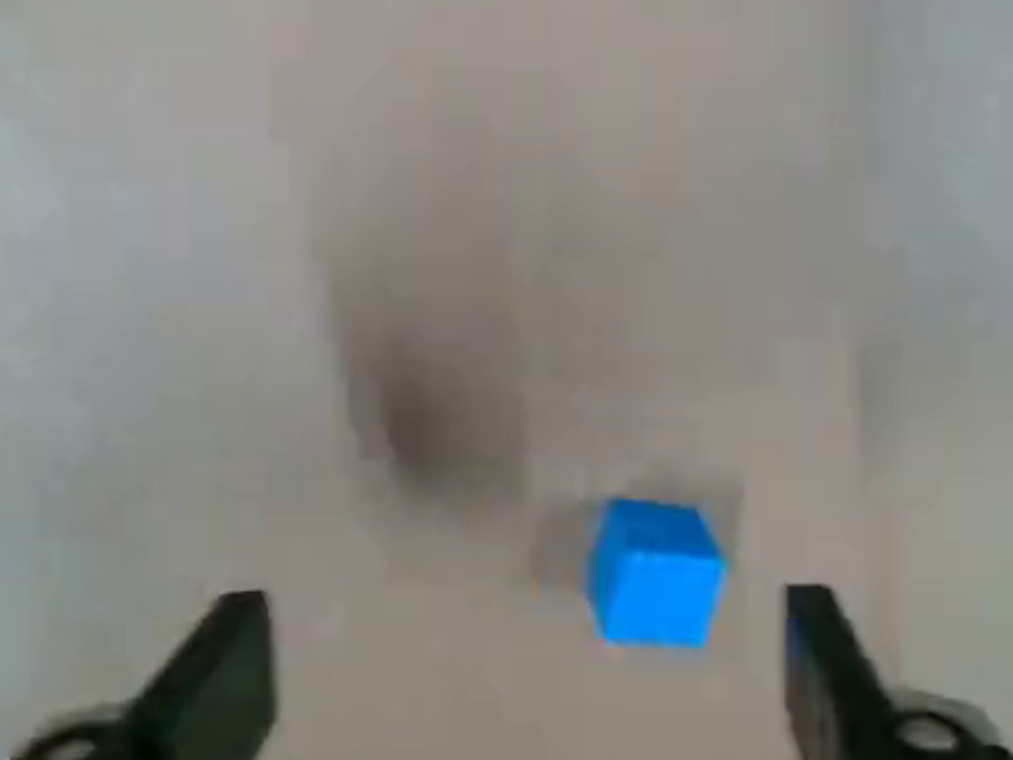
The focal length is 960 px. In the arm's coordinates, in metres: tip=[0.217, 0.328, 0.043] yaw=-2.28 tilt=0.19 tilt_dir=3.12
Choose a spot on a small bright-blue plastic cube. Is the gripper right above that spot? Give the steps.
Small bright-blue plastic cube: pixel (654, 557)
Going straight down, the gripper lands at: (522, 475)
Error right in the picture ≈ 0.025 m
Error up in the picture ≈ -0.012 m
Picture right, in the arm's axes = (cos(yaw), sin(yaw)) = (cos(-2.28), sin(-2.28)) = (-0.651, -0.759)
Picture up, in the arm's axes = (-sin(yaw), cos(yaw)) = (0.759, -0.651)
Move = error right · picture right + error up · picture up = 0.025 · (-0.651, -0.759) + (-0.012) · (0.759, -0.651) = (-0.025, -0.011) m
New position = tip + move = (0.217, 0.328) + (-0.025, -0.011) = (0.192, 0.317) m
Distance to move = √((-0.025)² + (-0.011)²) = 0.027 m
Lined up (within 0.02 m)? 0.027 ≥ 0.02, so no
